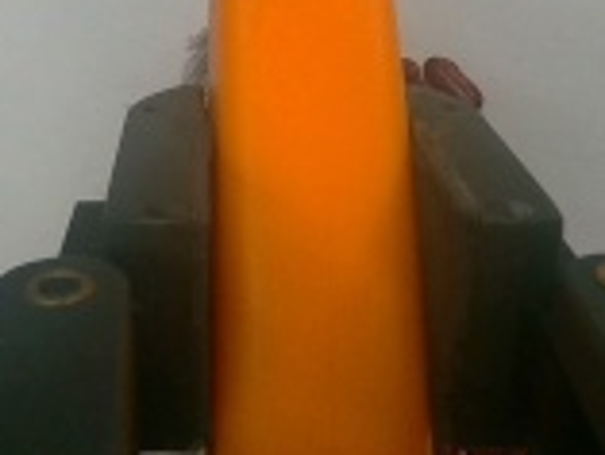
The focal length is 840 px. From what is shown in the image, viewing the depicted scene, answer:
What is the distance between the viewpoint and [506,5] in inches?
7.68

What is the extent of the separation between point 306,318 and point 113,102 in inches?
4.75

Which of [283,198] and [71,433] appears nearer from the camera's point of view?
[71,433]

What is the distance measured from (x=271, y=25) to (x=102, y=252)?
27 millimetres

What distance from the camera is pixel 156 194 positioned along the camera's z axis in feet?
0.265

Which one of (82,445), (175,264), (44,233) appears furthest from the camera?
(44,233)

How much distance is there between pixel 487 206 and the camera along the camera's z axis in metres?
0.079

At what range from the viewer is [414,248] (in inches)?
3.50

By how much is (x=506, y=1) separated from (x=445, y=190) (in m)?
0.126

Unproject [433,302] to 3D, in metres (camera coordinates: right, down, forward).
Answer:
(0.013, 0.007, 0.087)

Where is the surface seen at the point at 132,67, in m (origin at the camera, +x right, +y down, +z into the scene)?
(-0.040, -0.038, 0.193)

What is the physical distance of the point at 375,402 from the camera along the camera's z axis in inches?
3.34

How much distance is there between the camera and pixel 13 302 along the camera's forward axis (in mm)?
72

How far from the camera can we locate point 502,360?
0.272 ft

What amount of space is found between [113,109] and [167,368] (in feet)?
0.399

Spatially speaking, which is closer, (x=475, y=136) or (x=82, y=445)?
(x=82, y=445)

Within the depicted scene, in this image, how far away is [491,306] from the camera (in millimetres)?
81

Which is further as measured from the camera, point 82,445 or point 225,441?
point 225,441

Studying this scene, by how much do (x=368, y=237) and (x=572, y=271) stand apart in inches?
0.77

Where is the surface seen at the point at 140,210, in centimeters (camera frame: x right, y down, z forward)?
(-1.5, -0.2, 7.8)

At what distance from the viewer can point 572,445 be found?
7.6 cm

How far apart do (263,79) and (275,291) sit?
0.070ft

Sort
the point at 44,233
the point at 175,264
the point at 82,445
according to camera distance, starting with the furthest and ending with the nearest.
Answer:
the point at 44,233, the point at 175,264, the point at 82,445
